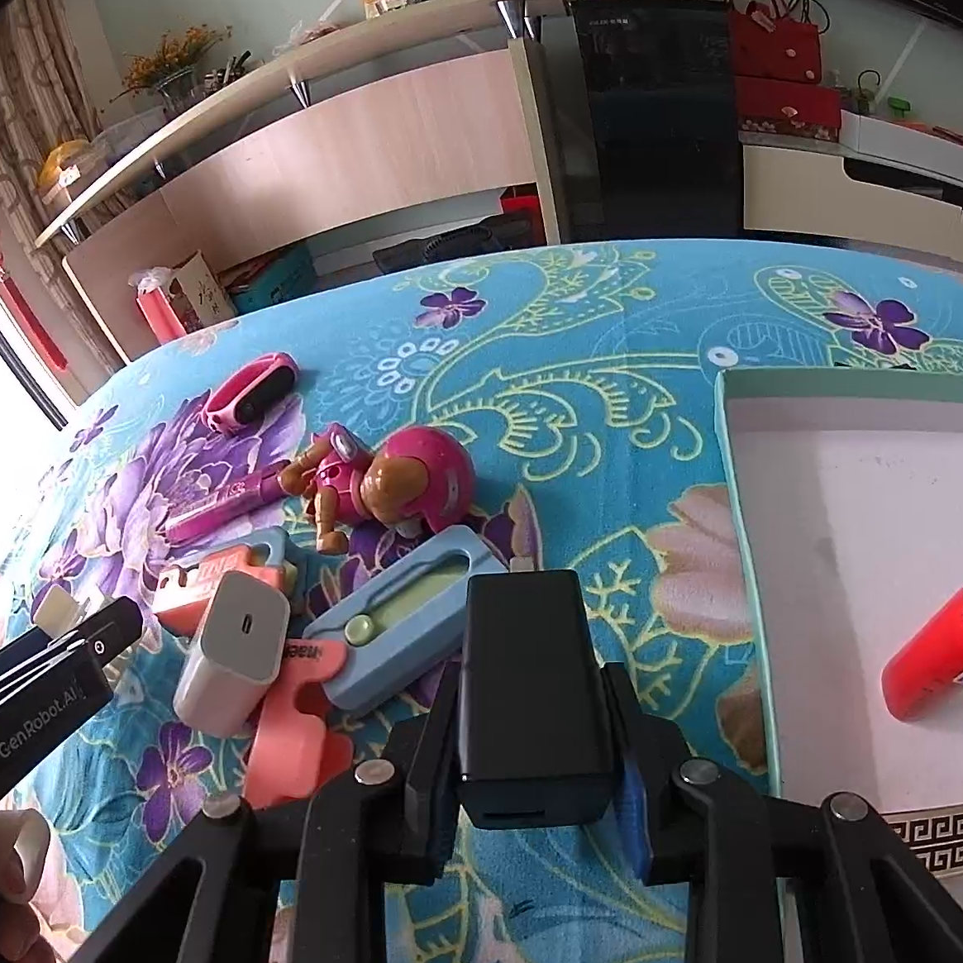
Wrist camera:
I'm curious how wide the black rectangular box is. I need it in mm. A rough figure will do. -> roughly 28 mm
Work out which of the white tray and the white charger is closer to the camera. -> the white charger
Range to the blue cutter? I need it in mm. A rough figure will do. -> roughly 153 mm
